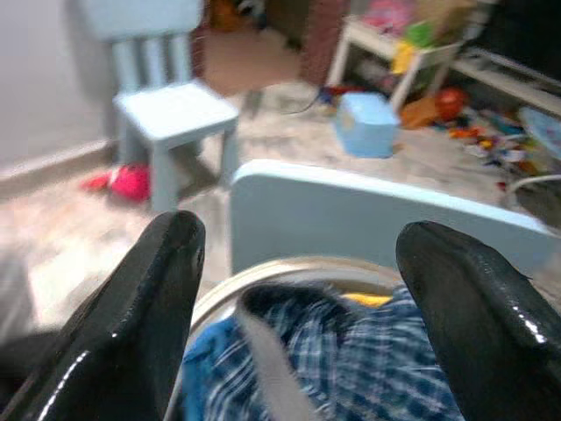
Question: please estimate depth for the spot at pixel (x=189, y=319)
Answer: 9.1 centimetres

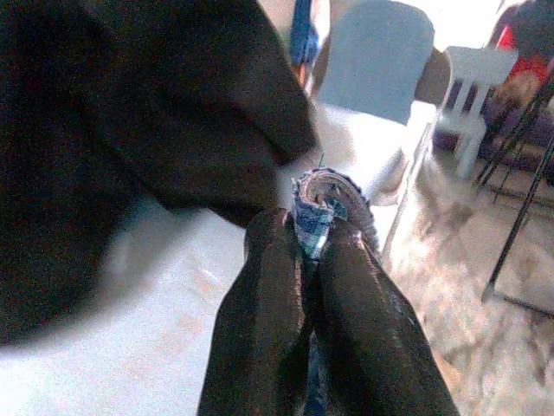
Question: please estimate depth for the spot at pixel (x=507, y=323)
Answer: 104.1 centimetres

